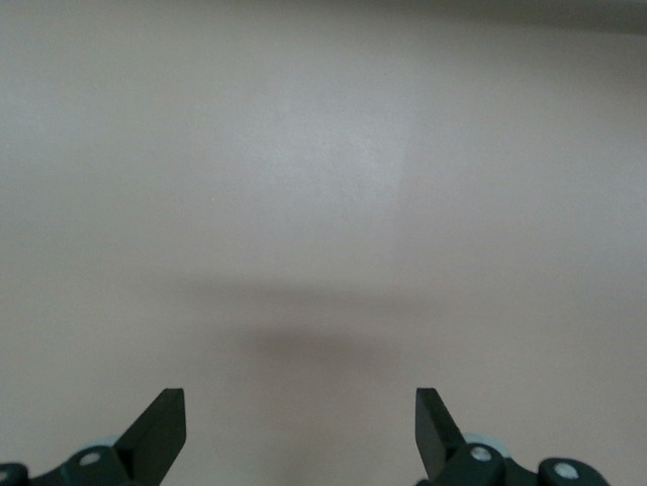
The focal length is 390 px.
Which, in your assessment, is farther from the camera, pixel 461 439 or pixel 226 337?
pixel 226 337

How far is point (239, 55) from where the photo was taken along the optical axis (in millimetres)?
523

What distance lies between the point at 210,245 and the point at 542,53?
0.524m

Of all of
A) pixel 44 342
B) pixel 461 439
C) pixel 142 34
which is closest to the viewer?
pixel 461 439

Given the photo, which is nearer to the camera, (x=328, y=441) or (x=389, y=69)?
(x=389, y=69)

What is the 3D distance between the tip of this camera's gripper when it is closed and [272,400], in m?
0.453

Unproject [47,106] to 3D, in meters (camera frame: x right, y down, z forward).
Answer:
(-0.382, -0.192, 0.530)

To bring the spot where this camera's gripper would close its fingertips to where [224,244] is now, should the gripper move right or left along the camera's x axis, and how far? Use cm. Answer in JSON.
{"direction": "left", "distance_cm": 13.3}

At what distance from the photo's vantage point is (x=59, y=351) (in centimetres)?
57.0

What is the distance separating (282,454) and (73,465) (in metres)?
0.550

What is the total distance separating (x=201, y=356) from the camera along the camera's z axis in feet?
1.876

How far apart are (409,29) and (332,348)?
45.3 centimetres

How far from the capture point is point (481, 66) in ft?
1.723

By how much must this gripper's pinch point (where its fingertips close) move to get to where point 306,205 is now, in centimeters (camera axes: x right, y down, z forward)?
(-1.7, -12.1, 38.2)

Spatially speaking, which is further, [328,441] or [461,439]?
[328,441]

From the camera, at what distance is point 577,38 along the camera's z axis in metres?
0.522

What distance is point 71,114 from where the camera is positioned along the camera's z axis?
53.1cm

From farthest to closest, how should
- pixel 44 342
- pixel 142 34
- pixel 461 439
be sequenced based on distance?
pixel 44 342 → pixel 142 34 → pixel 461 439

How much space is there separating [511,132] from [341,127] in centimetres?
23.4

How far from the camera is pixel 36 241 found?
1.810 ft

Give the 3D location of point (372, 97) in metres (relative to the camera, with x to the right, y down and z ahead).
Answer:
(0.062, -0.203, 0.530)

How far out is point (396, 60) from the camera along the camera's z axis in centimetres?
52.4

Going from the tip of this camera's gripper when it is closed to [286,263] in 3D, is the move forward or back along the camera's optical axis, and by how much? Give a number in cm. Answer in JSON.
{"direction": "forward", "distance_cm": 39.2}

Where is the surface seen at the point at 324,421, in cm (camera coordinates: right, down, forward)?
(-0.4, 26.1, 58.4)

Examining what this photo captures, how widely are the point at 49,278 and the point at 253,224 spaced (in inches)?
12.06

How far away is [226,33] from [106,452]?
54.0 cm

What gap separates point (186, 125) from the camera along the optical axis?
533 millimetres
